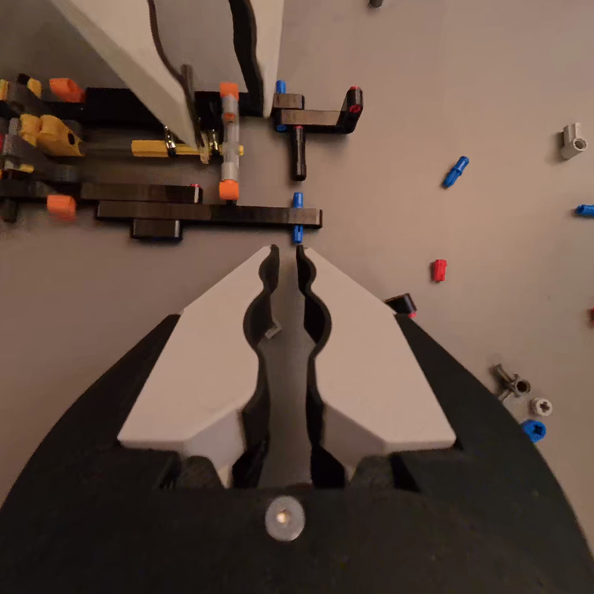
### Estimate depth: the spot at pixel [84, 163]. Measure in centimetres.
I'd say 15.9 cm.

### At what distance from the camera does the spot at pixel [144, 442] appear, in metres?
It's about 0.064 m away.

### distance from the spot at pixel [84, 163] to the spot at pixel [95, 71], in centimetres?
Close to 5.0 cm.

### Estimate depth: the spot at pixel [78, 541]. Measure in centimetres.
Looks like 4.8 cm.

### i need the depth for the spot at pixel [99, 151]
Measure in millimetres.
That's 151 mm.

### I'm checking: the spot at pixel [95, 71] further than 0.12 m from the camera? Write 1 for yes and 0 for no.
1

